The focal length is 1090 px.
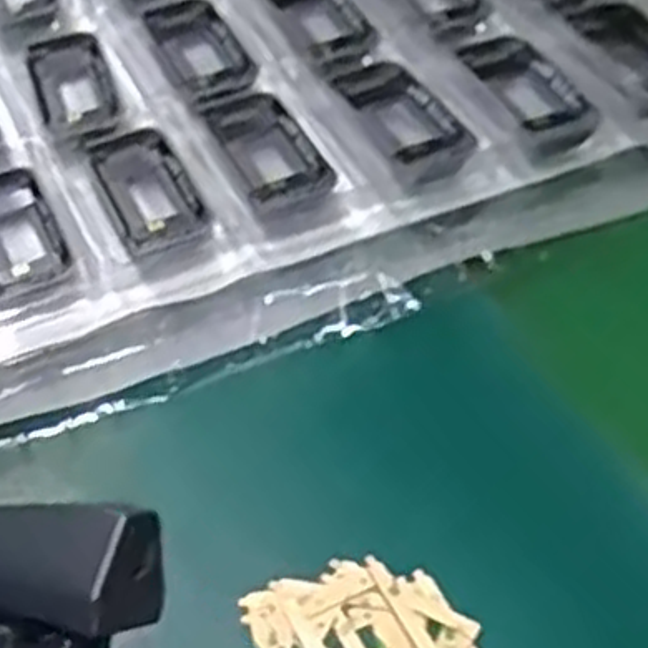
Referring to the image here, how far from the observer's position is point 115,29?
0.536 meters

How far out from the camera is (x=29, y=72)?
0.517 m

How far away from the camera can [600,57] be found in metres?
0.534

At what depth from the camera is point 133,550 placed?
0.820ft

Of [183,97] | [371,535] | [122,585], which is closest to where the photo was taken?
[122,585]

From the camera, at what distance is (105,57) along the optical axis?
1.702ft

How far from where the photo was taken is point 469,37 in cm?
53.5

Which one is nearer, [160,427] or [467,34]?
[160,427]

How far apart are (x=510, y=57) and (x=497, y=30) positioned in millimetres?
19

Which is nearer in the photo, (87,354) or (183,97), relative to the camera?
(87,354)

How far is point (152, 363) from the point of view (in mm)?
443

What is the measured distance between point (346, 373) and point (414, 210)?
7.6 cm

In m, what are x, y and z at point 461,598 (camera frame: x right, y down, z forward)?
(0.048, 0.097, 0.388)

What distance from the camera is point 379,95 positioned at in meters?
0.505

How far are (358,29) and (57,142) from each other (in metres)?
0.158

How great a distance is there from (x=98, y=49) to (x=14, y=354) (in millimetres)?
177

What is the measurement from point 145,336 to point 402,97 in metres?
0.164

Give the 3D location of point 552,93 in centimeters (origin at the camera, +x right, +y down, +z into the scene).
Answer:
(9.9, -10.1, 51.5)

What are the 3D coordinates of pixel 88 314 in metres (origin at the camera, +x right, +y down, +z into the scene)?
(-0.094, -0.004, 0.427)

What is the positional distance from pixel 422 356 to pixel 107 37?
22.4 cm

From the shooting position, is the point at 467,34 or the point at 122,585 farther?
the point at 467,34

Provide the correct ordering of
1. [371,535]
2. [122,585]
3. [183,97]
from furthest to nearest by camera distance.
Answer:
[183,97]
[371,535]
[122,585]

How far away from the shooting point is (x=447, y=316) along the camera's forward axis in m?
0.466
